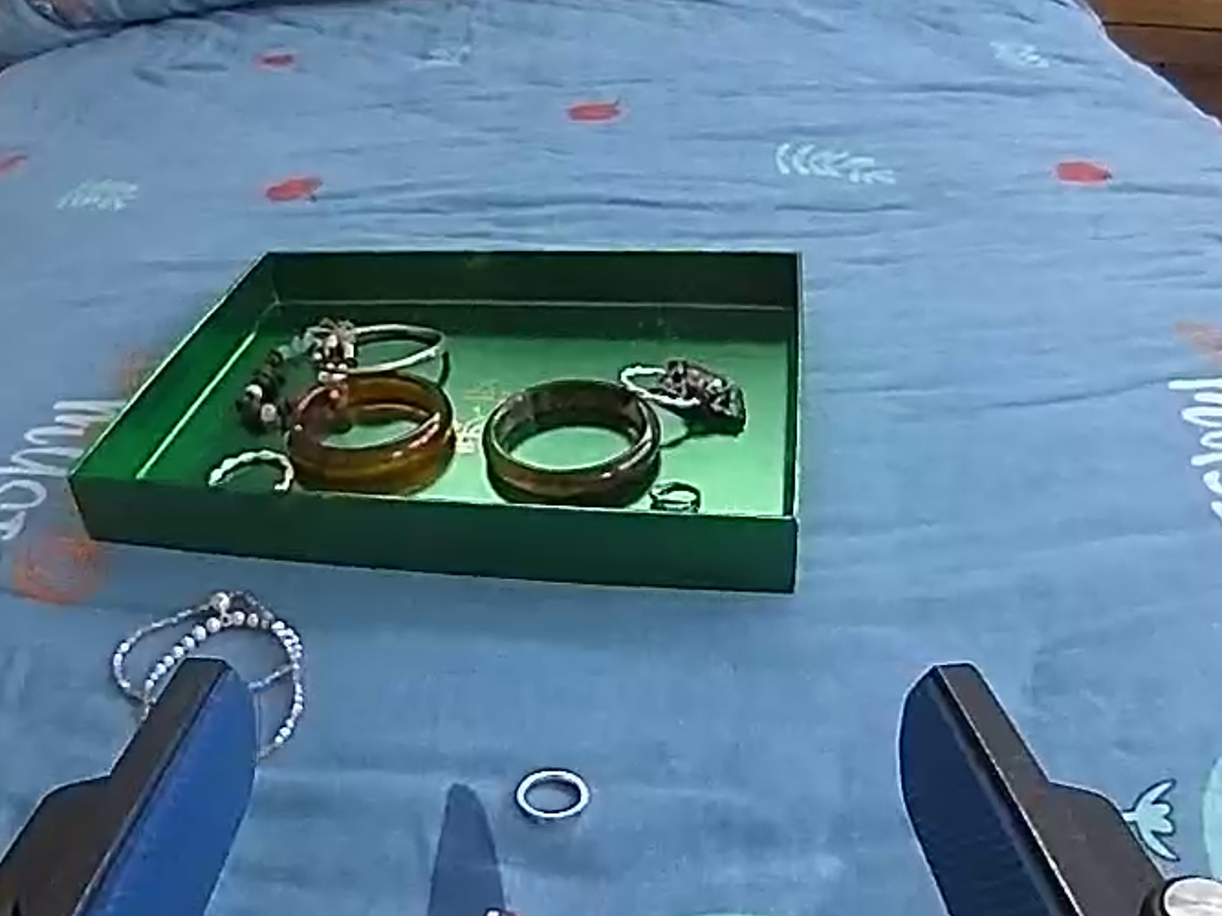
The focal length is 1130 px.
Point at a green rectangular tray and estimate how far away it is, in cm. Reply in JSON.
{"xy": [480, 548], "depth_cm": 42.1}
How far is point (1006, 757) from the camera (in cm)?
9.6
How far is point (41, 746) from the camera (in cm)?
36.5
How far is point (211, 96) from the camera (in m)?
1.078
